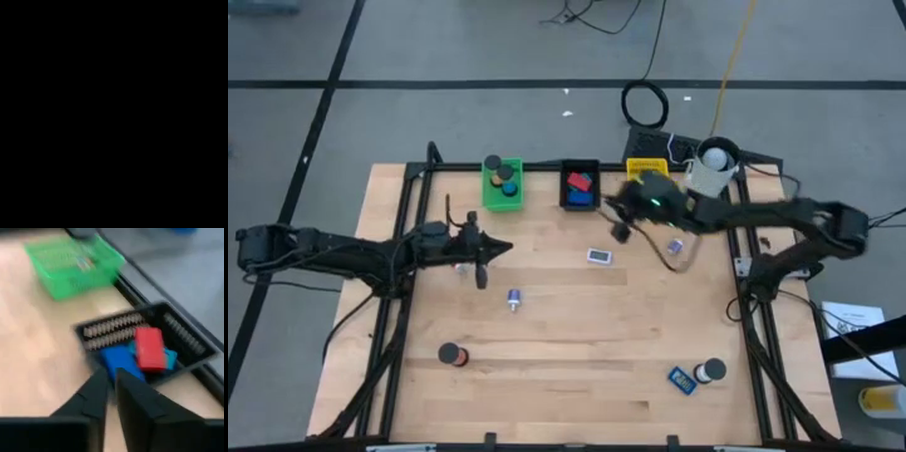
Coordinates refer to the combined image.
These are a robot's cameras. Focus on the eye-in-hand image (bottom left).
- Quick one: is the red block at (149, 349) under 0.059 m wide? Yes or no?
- Yes.
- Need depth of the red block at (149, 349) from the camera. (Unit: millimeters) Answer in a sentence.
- From where the picture was taken, the red block at (149, 349) is about 272 mm away.
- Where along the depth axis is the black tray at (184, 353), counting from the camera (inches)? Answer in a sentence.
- The camera is separated from the black tray at (184, 353) by 11 in.
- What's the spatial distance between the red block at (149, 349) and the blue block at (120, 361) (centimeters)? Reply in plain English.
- Straight-line distance, the red block at (149, 349) to the blue block at (120, 361): 4 cm.
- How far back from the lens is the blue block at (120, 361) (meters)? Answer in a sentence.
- Seen from the camera, the blue block at (120, 361) lies at a depth of 0.27 m.
